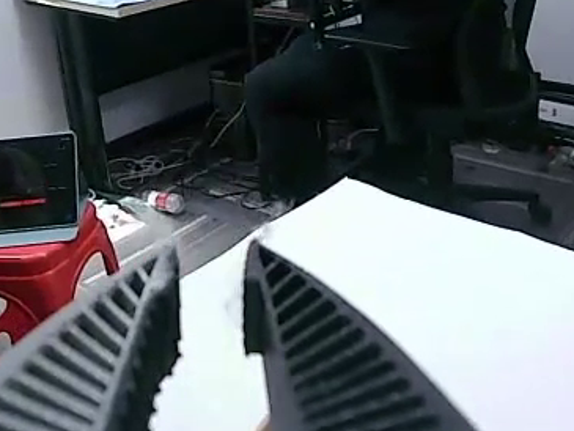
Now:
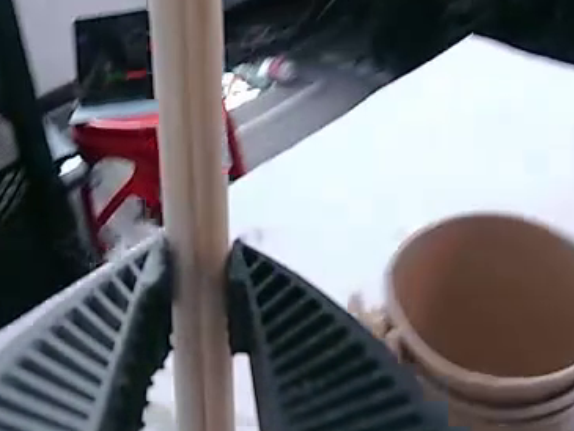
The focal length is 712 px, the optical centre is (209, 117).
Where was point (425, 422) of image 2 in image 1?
on the gripper
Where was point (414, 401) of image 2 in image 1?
on the gripper
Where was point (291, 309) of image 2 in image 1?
on the gripper
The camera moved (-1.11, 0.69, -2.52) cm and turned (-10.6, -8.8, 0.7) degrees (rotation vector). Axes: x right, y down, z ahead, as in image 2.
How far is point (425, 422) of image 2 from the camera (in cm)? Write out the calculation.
Same point in image 1: it moves with the camera, so can't triangulate
Depth ≈ 8.8 cm
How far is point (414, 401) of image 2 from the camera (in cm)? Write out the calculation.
Same point in image 1: it moves with the camera, so can't triangulate
Depth ≈ 9.1 cm
